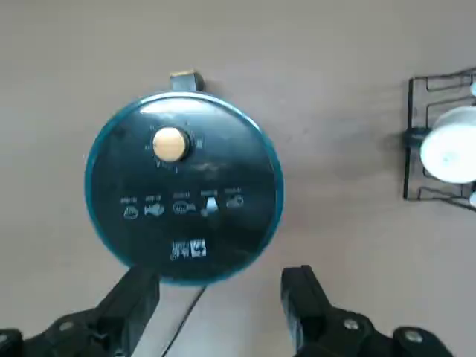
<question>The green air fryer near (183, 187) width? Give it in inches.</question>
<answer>~8.2 inches</answer>
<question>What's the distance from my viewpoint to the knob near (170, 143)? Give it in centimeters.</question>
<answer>~27.0 centimeters</answer>
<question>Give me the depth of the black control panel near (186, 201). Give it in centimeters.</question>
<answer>~30.0 centimeters</answer>
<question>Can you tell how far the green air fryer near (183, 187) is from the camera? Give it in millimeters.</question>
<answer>~297 millimeters</answer>
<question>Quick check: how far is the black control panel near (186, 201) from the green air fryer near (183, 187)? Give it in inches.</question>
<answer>~0.6 inches</answer>
